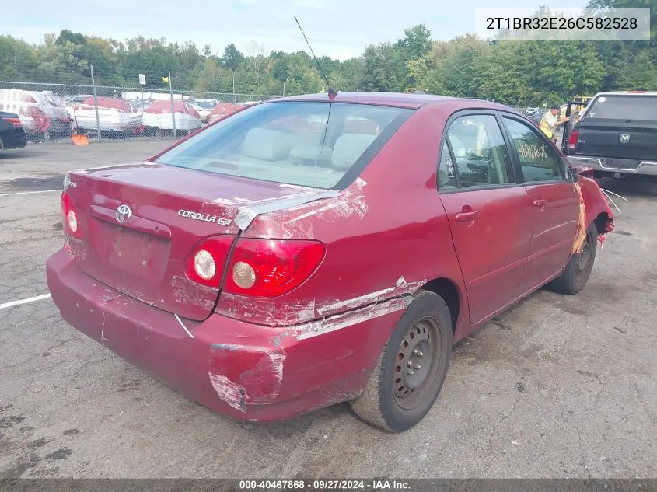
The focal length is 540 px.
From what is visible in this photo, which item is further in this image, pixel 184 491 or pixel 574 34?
pixel 574 34

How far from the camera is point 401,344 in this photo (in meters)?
2.58

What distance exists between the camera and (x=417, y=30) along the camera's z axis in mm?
79312

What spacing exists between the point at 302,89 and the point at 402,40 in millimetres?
49724

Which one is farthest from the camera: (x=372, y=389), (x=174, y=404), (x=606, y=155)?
(x=606, y=155)

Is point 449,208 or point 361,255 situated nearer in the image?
point 361,255

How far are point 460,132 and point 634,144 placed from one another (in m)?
8.48

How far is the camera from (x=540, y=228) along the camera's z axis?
3.74 metres

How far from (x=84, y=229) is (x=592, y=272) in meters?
5.08

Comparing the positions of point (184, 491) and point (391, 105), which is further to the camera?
point (391, 105)

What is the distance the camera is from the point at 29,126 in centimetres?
1655

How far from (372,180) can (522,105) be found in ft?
172

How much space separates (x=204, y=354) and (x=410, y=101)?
1.83 meters

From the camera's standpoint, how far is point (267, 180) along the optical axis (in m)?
2.61

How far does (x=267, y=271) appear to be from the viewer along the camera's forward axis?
2.04 m

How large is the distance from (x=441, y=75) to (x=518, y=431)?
199 ft

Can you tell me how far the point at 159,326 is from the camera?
2262 mm

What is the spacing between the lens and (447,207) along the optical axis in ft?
9.09

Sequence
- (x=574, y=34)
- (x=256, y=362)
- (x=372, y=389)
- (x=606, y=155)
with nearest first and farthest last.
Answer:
(x=256, y=362), (x=372, y=389), (x=606, y=155), (x=574, y=34)

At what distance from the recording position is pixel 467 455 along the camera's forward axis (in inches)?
101

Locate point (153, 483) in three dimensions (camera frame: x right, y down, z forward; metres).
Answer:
(-0.74, 1.01, 2.30)

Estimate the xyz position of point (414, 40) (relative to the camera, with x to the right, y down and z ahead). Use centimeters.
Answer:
(1247, -2992, 7900)

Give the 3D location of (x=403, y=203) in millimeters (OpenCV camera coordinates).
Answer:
(350, -198, 2514)
